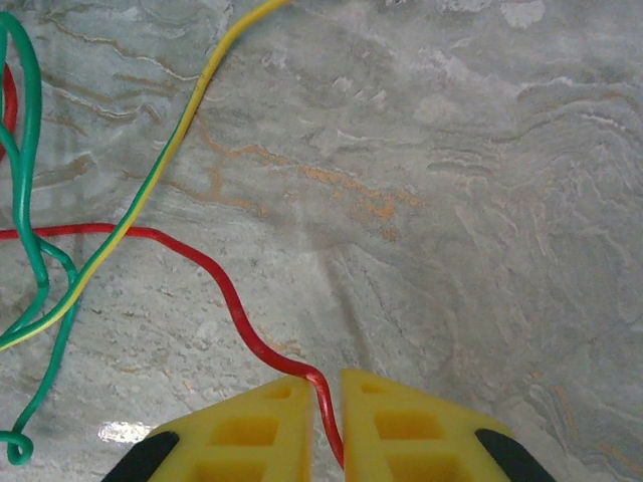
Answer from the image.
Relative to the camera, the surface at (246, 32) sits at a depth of 12.0cm.
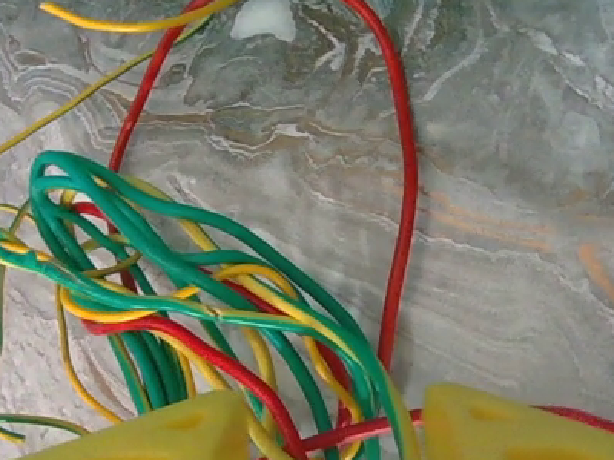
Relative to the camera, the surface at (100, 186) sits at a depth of 13.8cm.
